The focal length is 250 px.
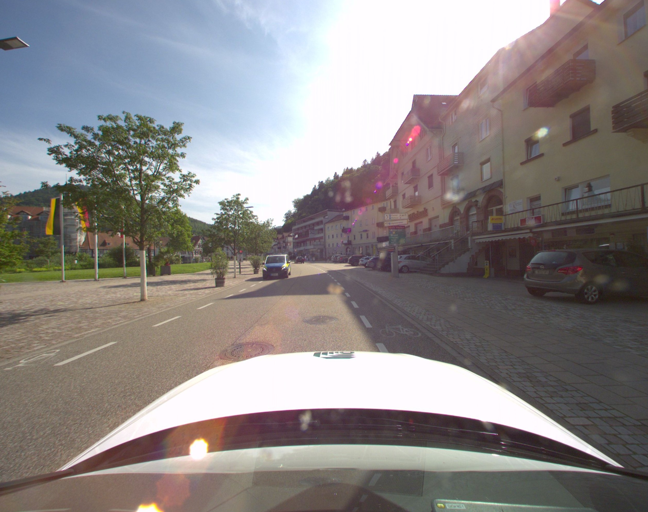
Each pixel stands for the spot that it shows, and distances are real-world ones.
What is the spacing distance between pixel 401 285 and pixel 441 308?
18.1 ft

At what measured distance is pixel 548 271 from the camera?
750 centimetres

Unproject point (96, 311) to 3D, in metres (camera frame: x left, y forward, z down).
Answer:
(7.35, 8.32, 1.77)

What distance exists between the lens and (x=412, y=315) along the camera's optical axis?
6.34m

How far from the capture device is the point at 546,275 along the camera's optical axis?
7.48 metres

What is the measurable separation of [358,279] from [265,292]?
24.4 feet

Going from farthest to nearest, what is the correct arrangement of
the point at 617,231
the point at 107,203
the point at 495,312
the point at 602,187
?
the point at 602,187 → the point at 617,231 → the point at 107,203 → the point at 495,312

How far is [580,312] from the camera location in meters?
5.96

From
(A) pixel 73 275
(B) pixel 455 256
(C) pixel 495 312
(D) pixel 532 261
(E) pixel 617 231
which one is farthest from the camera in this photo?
(A) pixel 73 275

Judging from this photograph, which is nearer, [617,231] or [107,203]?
[107,203]

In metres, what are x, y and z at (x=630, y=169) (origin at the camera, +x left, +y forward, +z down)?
(-13.19, 10.43, -3.68)

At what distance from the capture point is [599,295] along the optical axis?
6837mm

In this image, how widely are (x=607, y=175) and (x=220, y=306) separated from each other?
699 inches

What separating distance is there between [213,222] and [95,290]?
8.83 metres

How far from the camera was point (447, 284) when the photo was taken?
12268 millimetres

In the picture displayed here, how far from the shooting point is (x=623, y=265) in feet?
23.1

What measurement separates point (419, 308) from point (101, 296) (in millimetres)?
13797

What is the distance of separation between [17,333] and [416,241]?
27171mm

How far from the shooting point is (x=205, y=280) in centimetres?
2009

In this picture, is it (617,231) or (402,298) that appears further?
(617,231)

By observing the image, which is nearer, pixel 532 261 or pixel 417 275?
pixel 532 261

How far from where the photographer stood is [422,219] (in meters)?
30.6

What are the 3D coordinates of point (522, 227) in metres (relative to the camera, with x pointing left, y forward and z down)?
(-10.59, 13.07, -1.51)
